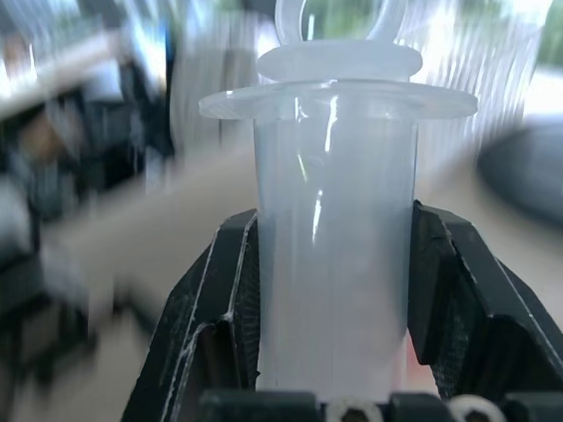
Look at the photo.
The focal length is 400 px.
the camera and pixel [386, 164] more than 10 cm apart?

No

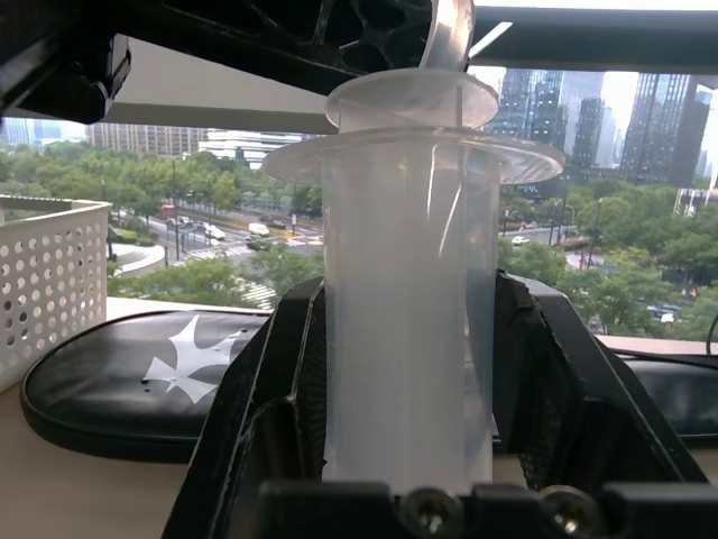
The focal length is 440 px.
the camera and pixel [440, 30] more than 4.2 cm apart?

Yes

